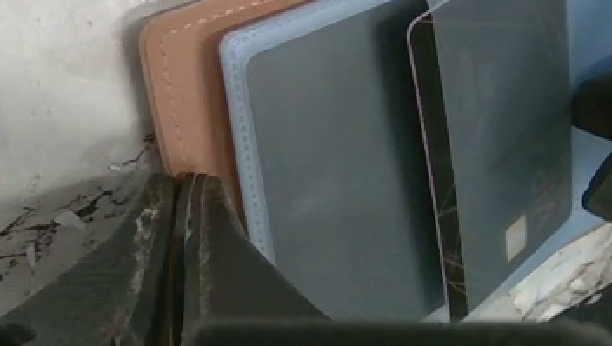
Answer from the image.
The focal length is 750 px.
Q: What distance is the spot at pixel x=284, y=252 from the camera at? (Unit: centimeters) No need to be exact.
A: It's 16 centimeters away.
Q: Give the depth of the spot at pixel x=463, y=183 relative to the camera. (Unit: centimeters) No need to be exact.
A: Approximately 18 centimeters.
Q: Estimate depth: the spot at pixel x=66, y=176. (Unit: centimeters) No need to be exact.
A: Depth: 14 centimeters.
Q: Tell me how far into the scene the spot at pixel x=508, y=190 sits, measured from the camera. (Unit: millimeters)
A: 196 millimeters, roughly.
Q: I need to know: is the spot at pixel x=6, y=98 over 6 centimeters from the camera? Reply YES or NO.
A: YES
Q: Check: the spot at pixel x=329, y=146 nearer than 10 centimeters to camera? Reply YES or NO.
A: NO
